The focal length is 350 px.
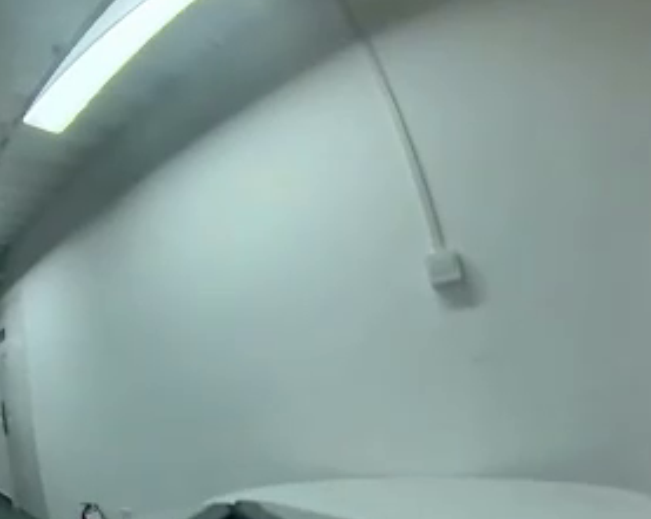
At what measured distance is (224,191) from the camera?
135.7 centimetres

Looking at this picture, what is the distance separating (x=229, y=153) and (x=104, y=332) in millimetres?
1140

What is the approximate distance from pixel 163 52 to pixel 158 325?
1.245m

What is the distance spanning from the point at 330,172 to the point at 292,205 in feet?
0.544

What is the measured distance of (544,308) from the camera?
88.2 cm

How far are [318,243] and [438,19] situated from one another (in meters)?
0.835

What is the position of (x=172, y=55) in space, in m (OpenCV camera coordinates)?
(-0.642, -0.962, 1.449)

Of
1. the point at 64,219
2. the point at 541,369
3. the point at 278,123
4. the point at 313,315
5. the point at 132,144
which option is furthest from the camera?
the point at 64,219

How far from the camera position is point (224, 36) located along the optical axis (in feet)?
4.789

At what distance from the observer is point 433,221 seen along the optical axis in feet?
3.387

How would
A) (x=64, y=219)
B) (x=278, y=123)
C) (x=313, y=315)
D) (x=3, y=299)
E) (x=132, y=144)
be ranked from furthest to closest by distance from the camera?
(x=3, y=299) → (x=64, y=219) → (x=132, y=144) → (x=278, y=123) → (x=313, y=315)

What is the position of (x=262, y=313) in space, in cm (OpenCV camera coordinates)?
(-21.8, 18.7, 121.3)

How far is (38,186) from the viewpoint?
189.6cm

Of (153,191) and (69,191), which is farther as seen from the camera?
(69,191)

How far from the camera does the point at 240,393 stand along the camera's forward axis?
1.200 metres

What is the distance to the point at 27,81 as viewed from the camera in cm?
119.4

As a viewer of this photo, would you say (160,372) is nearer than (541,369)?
No

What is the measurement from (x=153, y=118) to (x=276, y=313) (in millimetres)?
1210

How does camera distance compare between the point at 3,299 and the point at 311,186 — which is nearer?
the point at 311,186

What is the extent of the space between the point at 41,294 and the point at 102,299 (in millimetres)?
894

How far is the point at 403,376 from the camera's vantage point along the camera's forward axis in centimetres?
99.6

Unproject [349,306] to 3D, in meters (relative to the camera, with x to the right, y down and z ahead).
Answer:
(0.074, 0.142, 1.093)

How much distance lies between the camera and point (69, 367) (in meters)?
1.736
